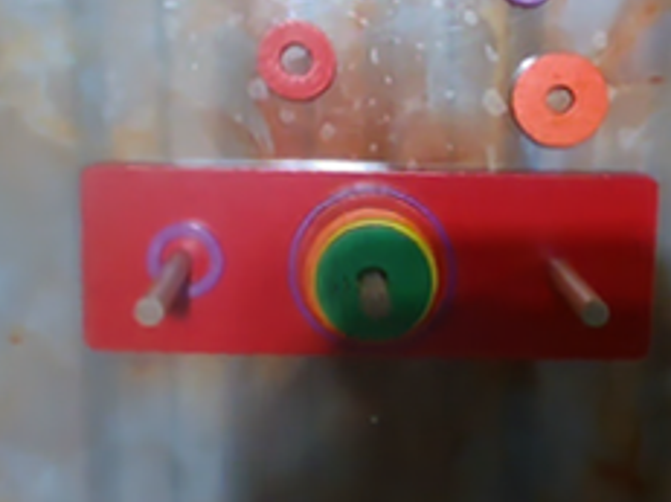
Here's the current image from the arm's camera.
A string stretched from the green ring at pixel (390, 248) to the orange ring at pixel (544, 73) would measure 8 centimetres.
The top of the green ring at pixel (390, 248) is 5 centimetres above the table.
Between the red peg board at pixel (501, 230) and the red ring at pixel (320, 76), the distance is 7 centimetres.
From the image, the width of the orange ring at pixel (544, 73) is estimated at 3 centimetres.
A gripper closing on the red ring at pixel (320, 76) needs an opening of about 2 centimetres.
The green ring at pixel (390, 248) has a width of 3 centimetres.
